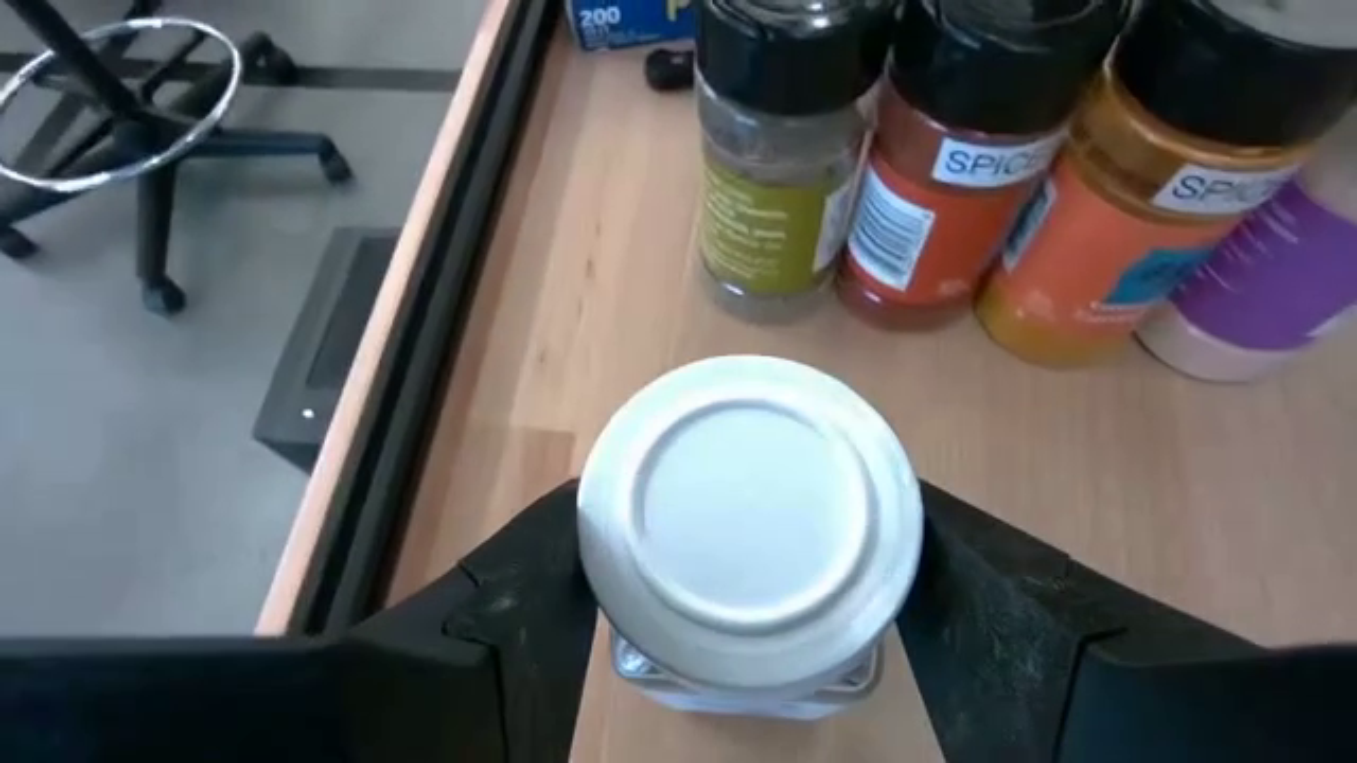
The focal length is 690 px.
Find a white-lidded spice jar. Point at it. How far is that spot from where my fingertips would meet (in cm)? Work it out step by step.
Where the fingertips would meet: pixel (747, 507), depth ≈ 11.0 cm
White-lidded spice jar: pixel (747, 522), depth ≈ 8.3 cm
Ahead = object depth - fingertip depth = 8.3 - 11.0 = -2.7 cm
Right of the fingertips ≈ -0.2 cm
Down from the fingertips ≈ -0.3 cm
Distance = sqrt(ahead^2 + right^2 + down^2) = sqrt((-2.7)^2 + (-0.2)^2 + (-0.3)^2) = 2.7 cm
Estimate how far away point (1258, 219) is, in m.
0.17
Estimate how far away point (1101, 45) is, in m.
0.13
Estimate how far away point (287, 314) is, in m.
1.25
